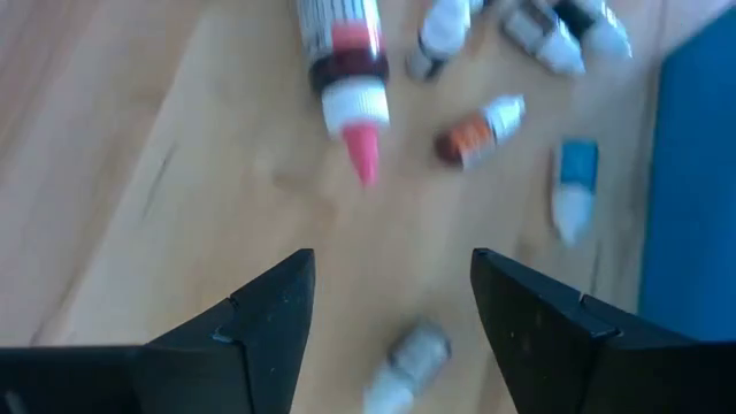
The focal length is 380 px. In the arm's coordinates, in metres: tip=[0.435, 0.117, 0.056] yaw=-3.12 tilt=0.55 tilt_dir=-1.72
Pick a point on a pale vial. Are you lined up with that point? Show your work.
Pale vial: at (403, 359)
Where the gripper would land: (374, 273)
Offset right in the picture: about 0.010 m
Offset up in the picture: about -0.036 m
Picture right, in the arm's axes = (cos(yaw), sin(yaw)) = (cos(-3.12), sin(-3.12)) = (-1.000, -0.022)
Picture up, in the arm's axes = (-sin(yaw), cos(yaw)) = (0.022, -1.000)
Move = offset right * picture right + offset up * picture up = 0.010 * (-1.000, -0.022) + (-0.036) * (0.022, -1.000) = (-0.011, 0.036) m
Target = tip + move = (0.435, 0.117) + (-0.011, 0.036) = (0.424, 0.153) m
Distance to move = sqrt((-0.011)^2 + 0.036^2) = 0.038 m
Lined up (within 0.02 m)? 0.038 >= 0.02, so no
